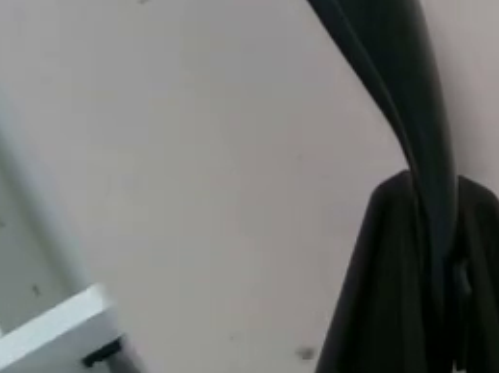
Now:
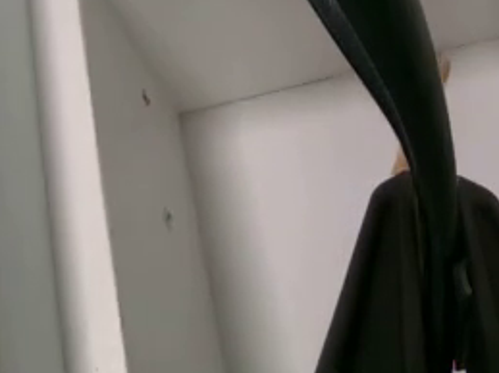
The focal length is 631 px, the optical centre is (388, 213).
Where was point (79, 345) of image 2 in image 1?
out of view
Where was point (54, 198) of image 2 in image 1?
out of view
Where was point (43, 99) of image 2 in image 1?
out of view
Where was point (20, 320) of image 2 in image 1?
out of view
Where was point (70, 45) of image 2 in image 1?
out of view
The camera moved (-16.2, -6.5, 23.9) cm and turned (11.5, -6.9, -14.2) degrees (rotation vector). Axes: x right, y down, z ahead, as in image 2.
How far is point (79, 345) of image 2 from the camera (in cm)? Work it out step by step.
Match in image 1: out of view, so can't triangulate
Depth ≈ 19.6 cm
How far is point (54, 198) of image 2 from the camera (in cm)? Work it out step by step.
Match in image 1: out of view, so can't triangulate
Depth ≈ 21.2 cm
